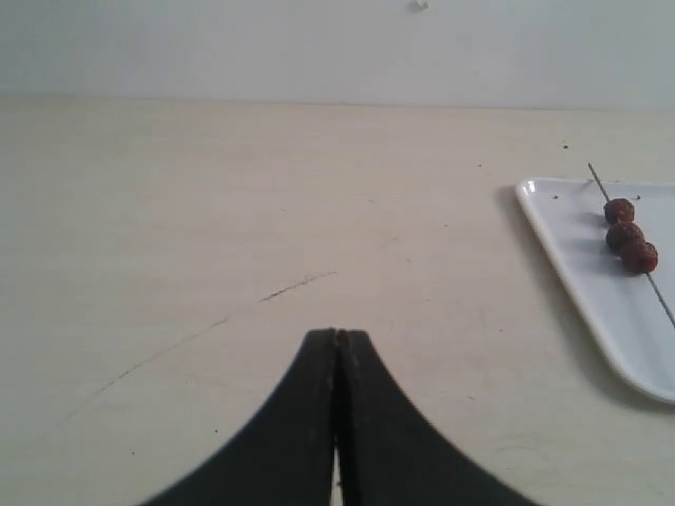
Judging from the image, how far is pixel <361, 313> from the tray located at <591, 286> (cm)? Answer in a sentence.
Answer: The real-world distance between pixel <361, 313> and the tray located at <591, 286> is approximately 18.4 cm.
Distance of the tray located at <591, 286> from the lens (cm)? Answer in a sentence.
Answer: The range from the camera to the tray located at <591, 286> is 40.6 cm.
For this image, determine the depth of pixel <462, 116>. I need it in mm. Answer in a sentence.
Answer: Pixel <462, 116> has a depth from the camera of 665 mm.
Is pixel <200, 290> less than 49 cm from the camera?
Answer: yes
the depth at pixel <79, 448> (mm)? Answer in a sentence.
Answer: Pixel <79, 448> lies at roughly 278 mm from the camera.
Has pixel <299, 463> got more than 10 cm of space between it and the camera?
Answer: no
